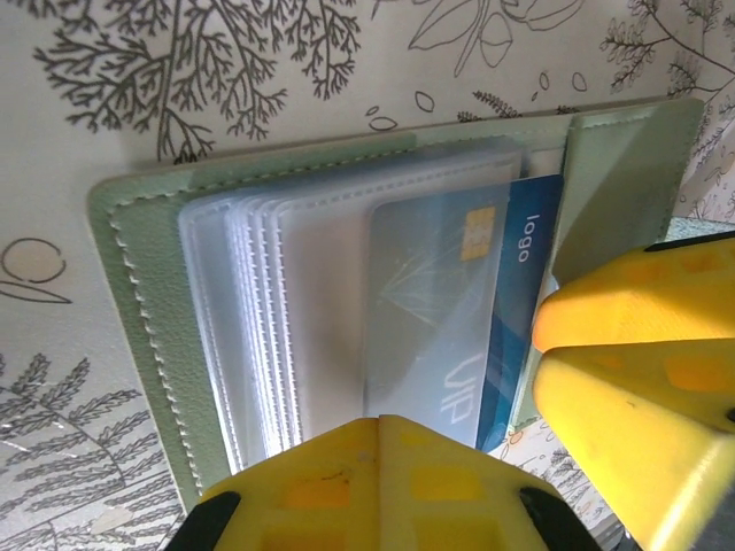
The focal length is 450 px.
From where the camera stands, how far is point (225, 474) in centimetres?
10.0

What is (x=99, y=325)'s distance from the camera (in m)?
0.073

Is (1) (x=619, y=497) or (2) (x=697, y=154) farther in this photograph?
(2) (x=697, y=154)

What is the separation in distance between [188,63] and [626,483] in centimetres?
10.4

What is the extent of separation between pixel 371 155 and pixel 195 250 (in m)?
0.036

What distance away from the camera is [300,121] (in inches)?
3.03

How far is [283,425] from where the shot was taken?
0.088 m

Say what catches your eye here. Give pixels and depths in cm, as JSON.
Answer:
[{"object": "sleeves", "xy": [310, 310], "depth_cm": 7.7}]

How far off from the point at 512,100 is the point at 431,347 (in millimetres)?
58

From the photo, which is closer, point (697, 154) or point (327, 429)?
point (327, 429)

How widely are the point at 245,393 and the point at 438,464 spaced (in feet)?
0.126

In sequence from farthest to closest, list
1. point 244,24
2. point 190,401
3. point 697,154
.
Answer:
point 697,154, point 190,401, point 244,24

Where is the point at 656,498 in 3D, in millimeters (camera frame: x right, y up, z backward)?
(50, -39, -78)

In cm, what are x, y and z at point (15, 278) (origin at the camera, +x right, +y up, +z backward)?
(-5.2, 0.0, -6.4)

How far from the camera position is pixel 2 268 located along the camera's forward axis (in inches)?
2.48

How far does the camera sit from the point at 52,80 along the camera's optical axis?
5.8 cm

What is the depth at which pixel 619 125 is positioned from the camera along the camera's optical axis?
11.6 centimetres

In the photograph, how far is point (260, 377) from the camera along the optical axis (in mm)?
83
